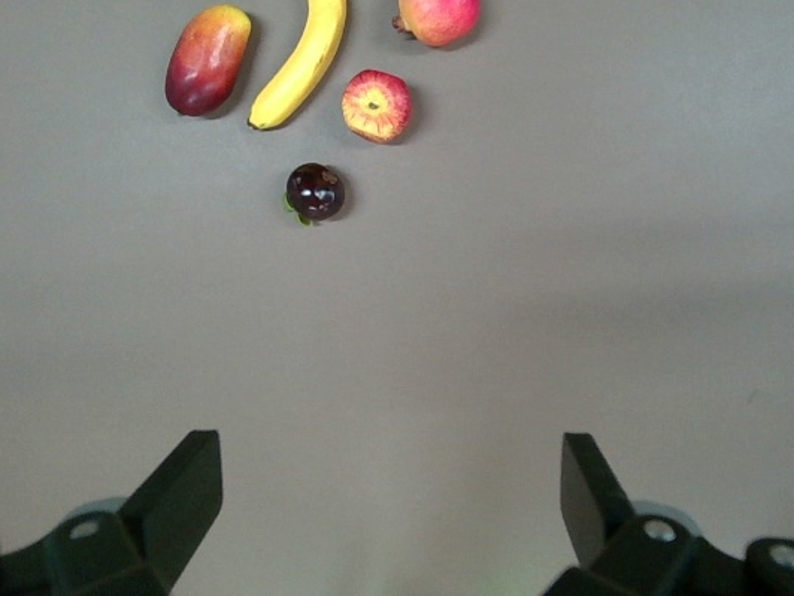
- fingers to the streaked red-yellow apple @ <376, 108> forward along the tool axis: 41.4 centimetres
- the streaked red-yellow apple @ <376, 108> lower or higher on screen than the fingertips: higher
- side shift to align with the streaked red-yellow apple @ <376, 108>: 3.9 centimetres left
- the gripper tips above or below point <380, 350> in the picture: below
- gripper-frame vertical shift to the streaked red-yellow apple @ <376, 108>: 15.8 centimetres up
